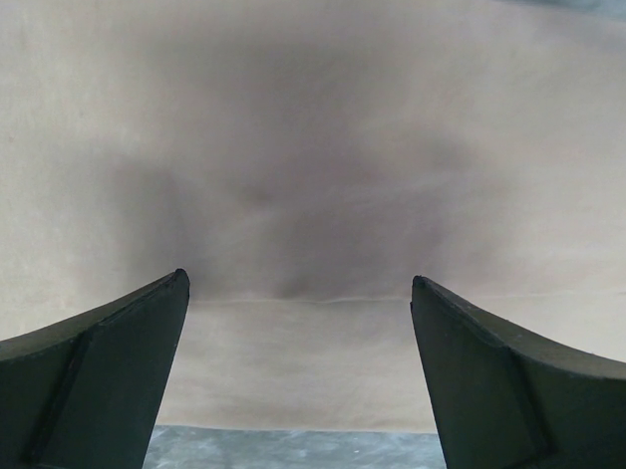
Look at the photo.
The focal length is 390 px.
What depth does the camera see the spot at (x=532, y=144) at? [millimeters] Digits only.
145
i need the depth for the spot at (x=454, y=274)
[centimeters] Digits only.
17.5
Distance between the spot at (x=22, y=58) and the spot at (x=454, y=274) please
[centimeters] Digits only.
17.5
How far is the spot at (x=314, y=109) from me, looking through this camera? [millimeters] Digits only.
130
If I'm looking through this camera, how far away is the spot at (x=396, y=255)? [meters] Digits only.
0.166
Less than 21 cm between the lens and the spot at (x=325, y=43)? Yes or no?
yes
